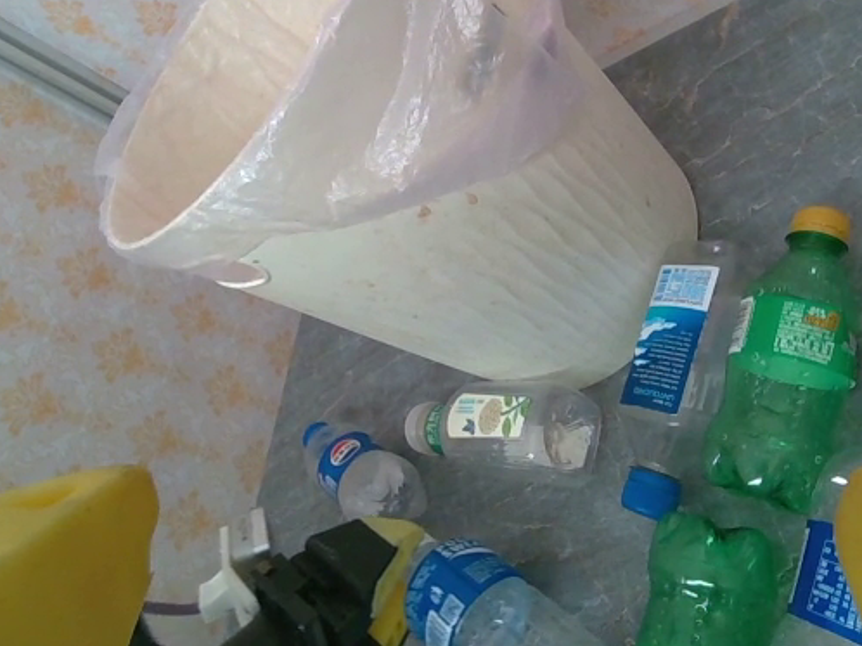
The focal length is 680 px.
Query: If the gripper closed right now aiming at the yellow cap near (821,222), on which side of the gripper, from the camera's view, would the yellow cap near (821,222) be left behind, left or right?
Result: right
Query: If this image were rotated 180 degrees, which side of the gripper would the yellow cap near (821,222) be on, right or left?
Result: left
